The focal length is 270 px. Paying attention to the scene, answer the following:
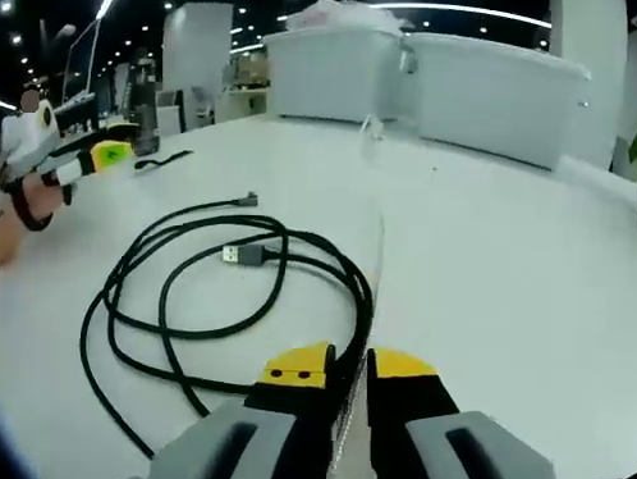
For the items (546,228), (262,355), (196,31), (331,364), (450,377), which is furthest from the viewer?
(196,31)

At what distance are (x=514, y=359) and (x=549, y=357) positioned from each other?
0.026 meters

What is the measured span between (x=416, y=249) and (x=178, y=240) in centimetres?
21.0

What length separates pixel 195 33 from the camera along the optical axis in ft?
11.632

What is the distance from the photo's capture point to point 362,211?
0.265m

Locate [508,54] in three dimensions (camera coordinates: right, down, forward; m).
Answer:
(0.347, -0.348, 0.325)

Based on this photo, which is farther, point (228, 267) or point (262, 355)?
point (228, 267)

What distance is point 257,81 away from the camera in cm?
375.2

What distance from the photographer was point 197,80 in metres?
4.009

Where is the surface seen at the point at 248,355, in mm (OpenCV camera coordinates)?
(-39, 63, 134)

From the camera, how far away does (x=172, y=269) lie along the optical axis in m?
0.193

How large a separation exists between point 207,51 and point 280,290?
5491mm

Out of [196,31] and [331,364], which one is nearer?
[331,364]

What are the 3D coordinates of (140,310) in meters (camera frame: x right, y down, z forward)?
(-0.126, 0.051, 0.155)

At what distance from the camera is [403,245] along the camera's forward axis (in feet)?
0.706

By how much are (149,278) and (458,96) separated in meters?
0.595

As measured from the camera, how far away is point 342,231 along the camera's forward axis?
0.772ft

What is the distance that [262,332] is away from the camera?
0.148 m

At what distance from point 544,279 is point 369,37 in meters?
0.638

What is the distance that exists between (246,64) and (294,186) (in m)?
4.438

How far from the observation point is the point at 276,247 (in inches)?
8.58

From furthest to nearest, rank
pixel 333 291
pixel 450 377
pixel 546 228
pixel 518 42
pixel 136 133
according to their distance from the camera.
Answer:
pixel 518 42 → pixel 136 133 → pixel 546 228 → pixel 333 291 → pixel 450 377

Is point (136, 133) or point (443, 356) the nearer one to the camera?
point (443, 356)
